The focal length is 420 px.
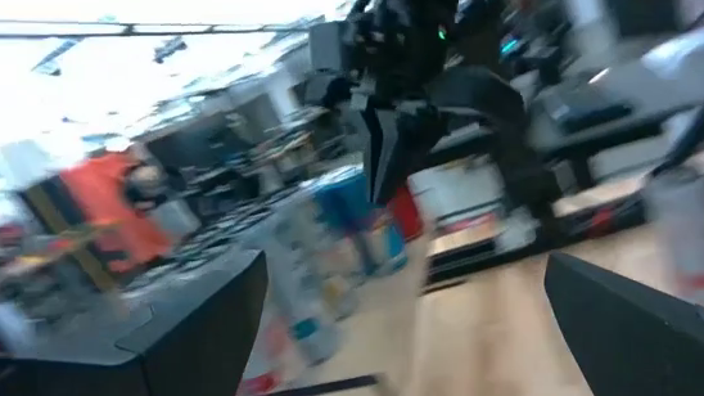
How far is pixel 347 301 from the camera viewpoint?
18.51 inches

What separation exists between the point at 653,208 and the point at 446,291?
1.145ft

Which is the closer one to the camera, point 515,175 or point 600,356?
point 600,356

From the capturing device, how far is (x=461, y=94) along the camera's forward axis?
0.837ft

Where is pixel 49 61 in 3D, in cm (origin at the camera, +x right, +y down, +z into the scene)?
(-305.4, -138.3, 429.4)

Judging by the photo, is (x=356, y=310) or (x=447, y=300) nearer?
(x=356, y=310)

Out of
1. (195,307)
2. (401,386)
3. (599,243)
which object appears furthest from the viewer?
(599,243)

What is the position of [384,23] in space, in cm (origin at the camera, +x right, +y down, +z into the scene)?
(2.2, -11.4, 27.1)

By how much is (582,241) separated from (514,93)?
486 mm

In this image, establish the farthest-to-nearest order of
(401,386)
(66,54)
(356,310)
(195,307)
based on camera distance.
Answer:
(66,54), (356,310), (401,386), (195,307)

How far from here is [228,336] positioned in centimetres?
8.4

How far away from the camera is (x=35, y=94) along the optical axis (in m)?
4.242

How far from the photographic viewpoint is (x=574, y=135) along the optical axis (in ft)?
3.003

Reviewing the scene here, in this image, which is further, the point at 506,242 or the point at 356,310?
the point at 506,242

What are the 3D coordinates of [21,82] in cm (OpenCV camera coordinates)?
(-324.1, -112.8, 418.1)

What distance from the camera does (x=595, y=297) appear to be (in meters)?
0.084

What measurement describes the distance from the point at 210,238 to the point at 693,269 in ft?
1.642

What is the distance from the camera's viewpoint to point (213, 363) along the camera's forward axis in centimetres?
7.9

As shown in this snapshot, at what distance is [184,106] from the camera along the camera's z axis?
4.788 metres

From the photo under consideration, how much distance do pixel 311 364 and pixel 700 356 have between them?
371mm

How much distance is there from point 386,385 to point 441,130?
195 mm

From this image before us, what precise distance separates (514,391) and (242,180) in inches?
171.19

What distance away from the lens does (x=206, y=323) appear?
0.247 ft
